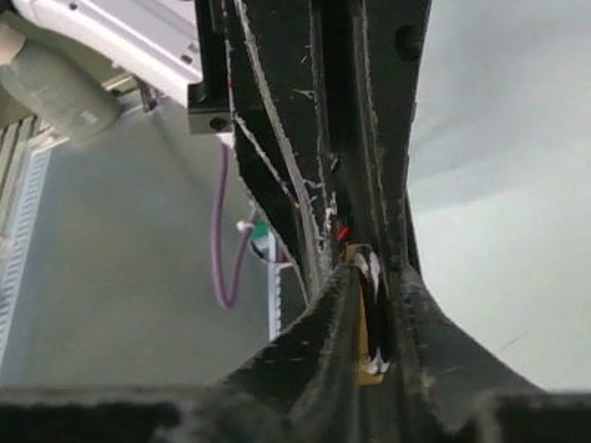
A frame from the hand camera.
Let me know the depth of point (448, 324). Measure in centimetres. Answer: 10
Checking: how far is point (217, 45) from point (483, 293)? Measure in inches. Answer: 14
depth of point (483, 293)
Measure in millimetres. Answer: 489
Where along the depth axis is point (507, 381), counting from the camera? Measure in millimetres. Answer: 78
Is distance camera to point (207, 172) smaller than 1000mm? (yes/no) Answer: yes
